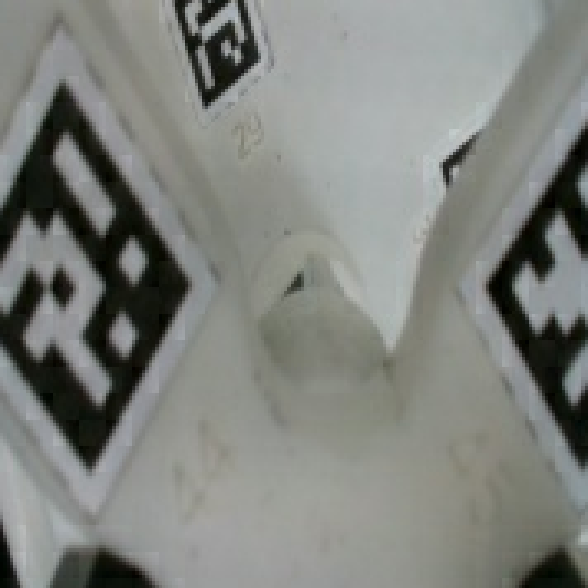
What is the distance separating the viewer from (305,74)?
5.34 inches

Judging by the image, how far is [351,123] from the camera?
137mm

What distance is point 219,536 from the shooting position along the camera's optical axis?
0.182 ft

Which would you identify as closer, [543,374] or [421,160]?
[543,374]

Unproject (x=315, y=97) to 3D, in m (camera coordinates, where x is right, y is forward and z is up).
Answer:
(0.006, 0.136, 0.029)

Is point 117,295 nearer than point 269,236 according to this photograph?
Yes

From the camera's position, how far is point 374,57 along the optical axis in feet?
0.444

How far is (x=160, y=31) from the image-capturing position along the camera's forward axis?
0.133 meters

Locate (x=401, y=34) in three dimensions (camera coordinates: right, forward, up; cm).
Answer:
(2.8, 13.5, 3.7)

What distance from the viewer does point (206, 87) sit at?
0.135m

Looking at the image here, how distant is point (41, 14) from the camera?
1.81 inches

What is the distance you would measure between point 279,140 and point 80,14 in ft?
0.305

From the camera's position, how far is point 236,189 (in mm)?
139

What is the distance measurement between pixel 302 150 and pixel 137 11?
4.6cm

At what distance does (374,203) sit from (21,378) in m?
0.103

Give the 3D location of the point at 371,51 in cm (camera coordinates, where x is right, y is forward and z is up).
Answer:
(2.0, 13.5, 3.5)

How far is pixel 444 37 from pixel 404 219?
2.8 centimetres

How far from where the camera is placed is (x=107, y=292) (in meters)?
0.050

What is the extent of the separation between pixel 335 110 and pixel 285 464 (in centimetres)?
9.1

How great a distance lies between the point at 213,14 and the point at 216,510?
0.095 metres

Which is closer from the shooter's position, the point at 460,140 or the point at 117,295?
the point at 117,295
